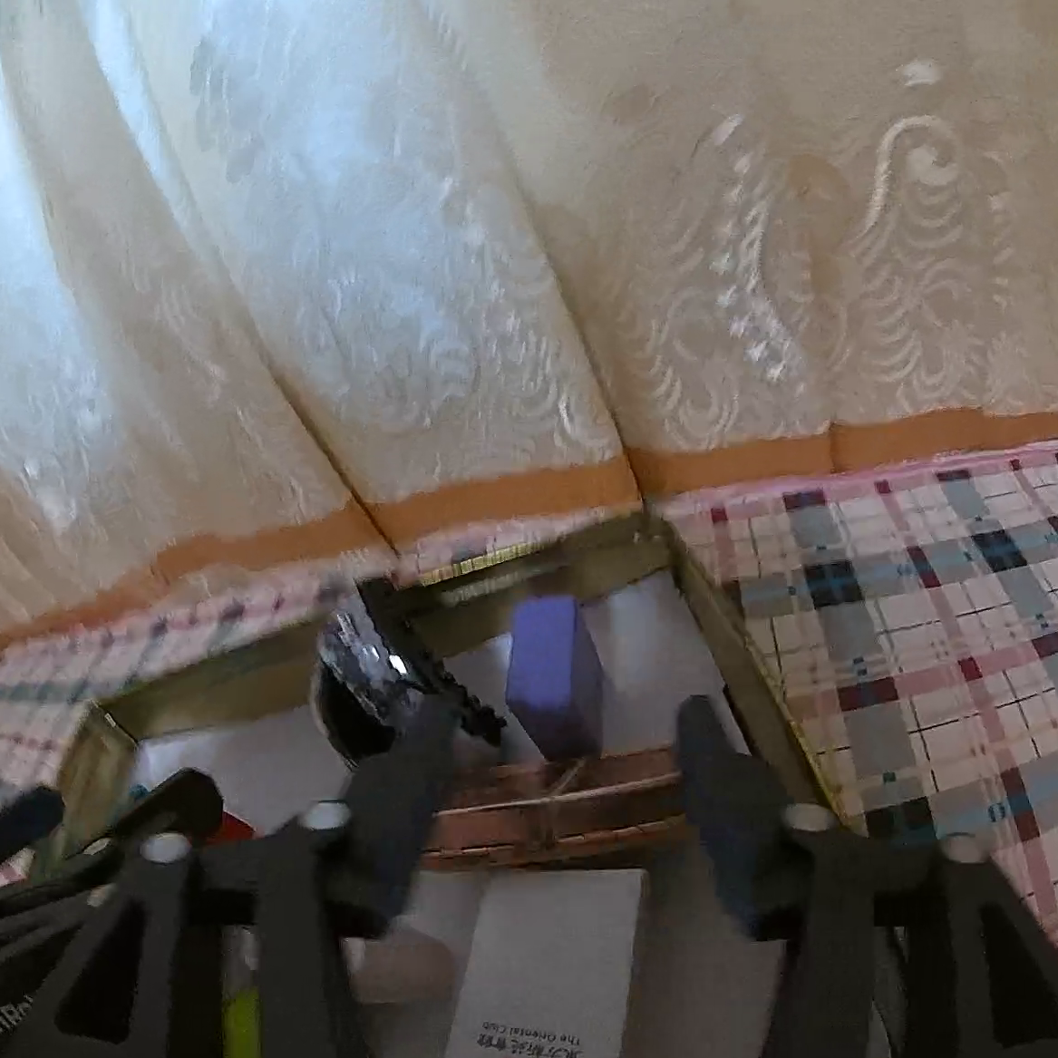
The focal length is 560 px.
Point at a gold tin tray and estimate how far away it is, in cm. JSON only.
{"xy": [249, 683], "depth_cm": 20.9}
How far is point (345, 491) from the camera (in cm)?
29.1
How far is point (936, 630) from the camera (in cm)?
17.3
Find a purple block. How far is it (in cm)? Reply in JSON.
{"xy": [552, 686], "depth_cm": 15.1}
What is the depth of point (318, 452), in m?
0.275
